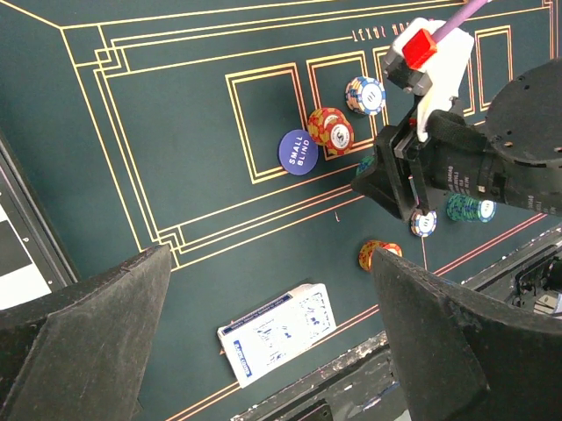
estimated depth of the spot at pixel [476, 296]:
9.3 cm
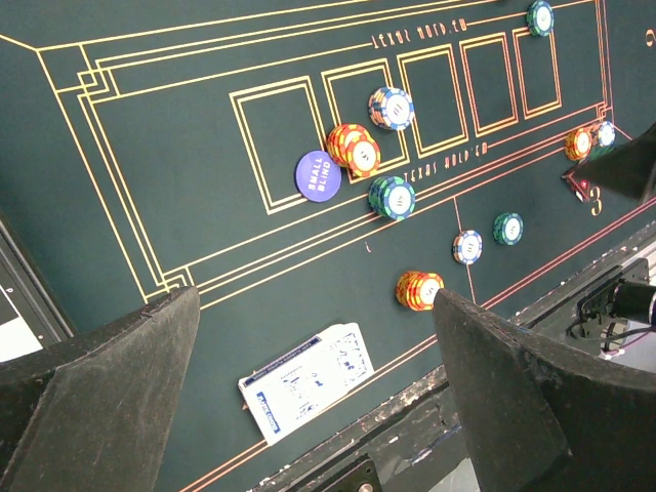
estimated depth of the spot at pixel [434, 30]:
42.6 cm
